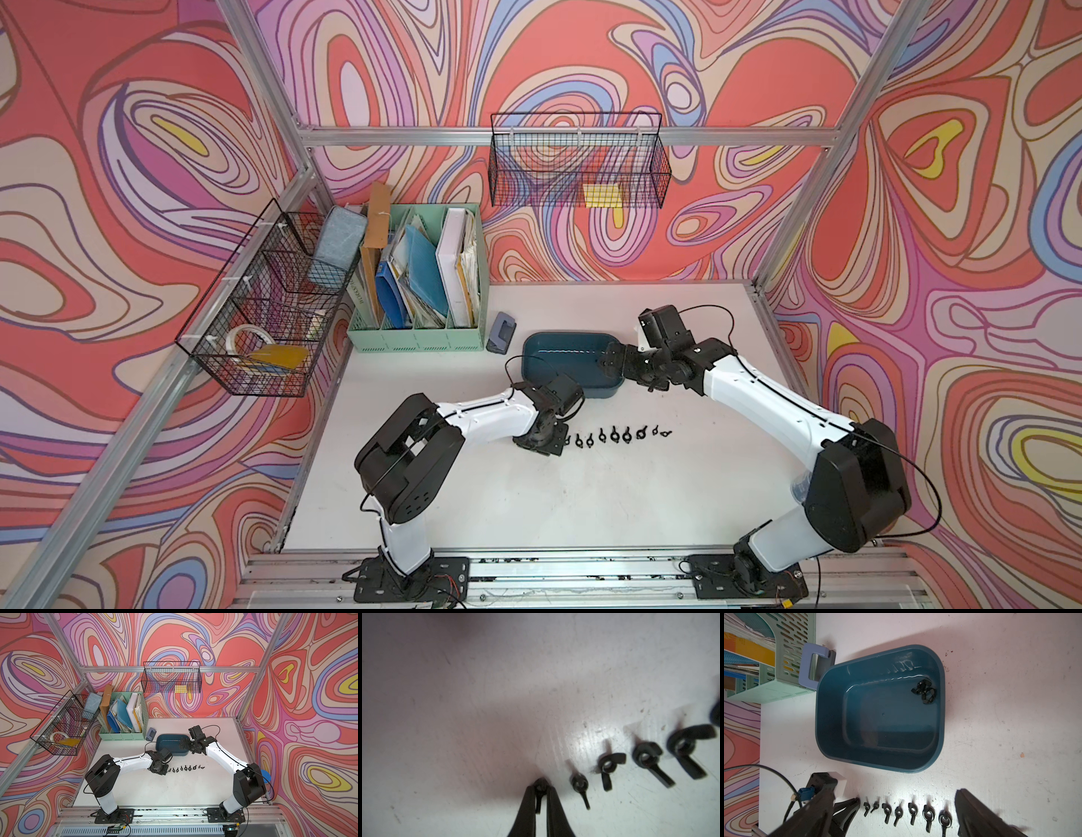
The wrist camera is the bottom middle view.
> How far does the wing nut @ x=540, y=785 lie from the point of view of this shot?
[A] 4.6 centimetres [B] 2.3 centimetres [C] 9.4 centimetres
[C] 9.4 centimetres
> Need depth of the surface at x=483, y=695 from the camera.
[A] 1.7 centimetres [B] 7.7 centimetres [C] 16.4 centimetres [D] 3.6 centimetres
[B] 7.7 centimetres
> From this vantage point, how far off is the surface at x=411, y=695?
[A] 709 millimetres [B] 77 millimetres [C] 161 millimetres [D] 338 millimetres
[B] 77 millimetres
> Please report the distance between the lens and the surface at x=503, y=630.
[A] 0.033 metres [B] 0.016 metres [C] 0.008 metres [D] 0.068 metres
[D] 0.068 metres
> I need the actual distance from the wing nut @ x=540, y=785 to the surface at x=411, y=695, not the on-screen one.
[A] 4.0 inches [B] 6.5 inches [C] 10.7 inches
[A] 4.0 inches
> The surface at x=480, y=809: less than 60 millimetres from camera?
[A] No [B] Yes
[A] No
